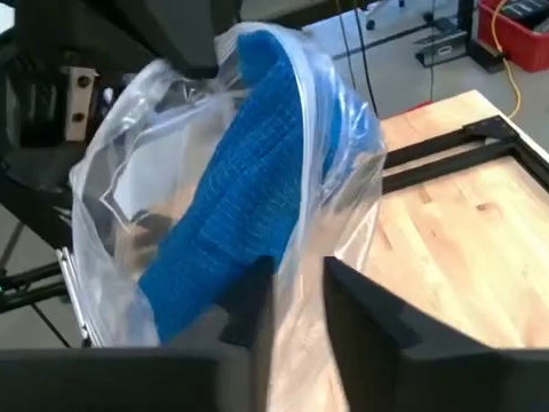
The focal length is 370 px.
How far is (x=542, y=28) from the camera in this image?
1932 millimetres

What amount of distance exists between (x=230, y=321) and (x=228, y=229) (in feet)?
0.097

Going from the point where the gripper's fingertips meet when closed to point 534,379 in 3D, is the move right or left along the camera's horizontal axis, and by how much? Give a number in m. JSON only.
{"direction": "right", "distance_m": 0.017}

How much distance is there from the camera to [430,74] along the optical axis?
225.2 centimetres

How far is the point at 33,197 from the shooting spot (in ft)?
1.722

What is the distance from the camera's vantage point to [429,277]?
1.628ft

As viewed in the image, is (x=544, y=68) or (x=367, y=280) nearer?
(x=367, y=280)

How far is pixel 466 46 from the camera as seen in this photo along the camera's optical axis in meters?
2.305

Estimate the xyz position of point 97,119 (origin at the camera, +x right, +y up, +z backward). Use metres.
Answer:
(-0.088, 0.043, -0.182)

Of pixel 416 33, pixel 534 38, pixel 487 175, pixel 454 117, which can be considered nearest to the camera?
pixel 487 175

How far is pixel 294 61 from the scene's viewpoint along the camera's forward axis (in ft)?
0.287

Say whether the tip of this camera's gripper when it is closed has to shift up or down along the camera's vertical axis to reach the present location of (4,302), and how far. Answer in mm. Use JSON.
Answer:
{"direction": "down", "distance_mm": 167}

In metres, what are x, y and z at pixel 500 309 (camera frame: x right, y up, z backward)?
(0.269, -0.124, -0.443)

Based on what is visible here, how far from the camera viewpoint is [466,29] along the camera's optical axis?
229.2 centimetres

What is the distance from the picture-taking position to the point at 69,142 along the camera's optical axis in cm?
18.2

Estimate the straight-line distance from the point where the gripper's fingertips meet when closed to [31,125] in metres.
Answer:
0.146

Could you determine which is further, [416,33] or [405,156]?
[416,33]

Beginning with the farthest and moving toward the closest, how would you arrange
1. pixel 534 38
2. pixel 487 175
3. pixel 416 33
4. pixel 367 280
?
pixel 416 33, pixel 534 38, pixel 487 175, pixel 367 280

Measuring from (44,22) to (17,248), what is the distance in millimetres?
2577

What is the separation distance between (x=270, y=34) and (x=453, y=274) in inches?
18.91

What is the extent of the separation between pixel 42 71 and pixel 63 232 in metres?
0.493

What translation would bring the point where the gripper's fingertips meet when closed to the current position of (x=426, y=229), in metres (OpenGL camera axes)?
(0.214, -0.015, -0.438)

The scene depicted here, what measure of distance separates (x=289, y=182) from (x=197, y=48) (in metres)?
0.049

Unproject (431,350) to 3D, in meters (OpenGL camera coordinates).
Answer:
(0.024, -0.022, -0.057)

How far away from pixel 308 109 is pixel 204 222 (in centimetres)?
3.7

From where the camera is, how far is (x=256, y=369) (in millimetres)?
65

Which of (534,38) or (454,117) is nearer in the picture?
(454,117)
